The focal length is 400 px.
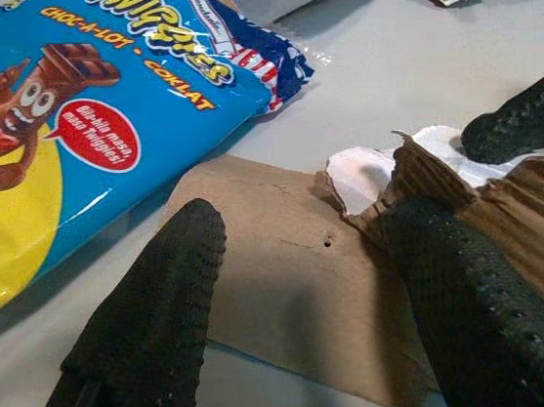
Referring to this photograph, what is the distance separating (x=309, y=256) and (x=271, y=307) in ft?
0.057

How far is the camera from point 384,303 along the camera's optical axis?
10.3cm

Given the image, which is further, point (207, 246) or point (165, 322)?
point (207, 246)

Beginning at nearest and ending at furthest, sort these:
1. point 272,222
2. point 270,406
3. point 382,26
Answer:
point 270,406 < point 272,222 < point 382,26

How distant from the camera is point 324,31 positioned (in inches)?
8.14

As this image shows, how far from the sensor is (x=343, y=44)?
0.656 ft

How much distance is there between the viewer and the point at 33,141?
11.3 centimetres

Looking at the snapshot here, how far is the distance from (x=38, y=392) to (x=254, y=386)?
5.6 cm

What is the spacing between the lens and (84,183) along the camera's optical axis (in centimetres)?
10.9

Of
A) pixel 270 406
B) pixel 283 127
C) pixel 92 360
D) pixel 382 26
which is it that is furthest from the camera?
pixel 382 26

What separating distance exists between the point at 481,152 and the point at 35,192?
0.423 ft

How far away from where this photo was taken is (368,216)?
11.4 cm

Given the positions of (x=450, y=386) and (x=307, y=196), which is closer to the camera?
(x=450, y=386)

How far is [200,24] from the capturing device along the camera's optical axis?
0.149m

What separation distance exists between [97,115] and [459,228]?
104mm

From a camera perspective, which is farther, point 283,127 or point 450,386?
point 283,127

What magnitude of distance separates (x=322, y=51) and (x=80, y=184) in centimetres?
13.7

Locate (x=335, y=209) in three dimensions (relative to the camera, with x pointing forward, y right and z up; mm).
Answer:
(122, 20, -2)

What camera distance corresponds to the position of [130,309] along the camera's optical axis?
66mm

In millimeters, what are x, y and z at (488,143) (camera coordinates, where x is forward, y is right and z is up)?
(121, 67, 18)

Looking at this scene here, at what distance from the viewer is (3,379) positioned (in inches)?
4.15

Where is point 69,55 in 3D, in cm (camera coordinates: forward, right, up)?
(13.1, -6.7, 4.9)

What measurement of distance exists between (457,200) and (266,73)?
86 mm
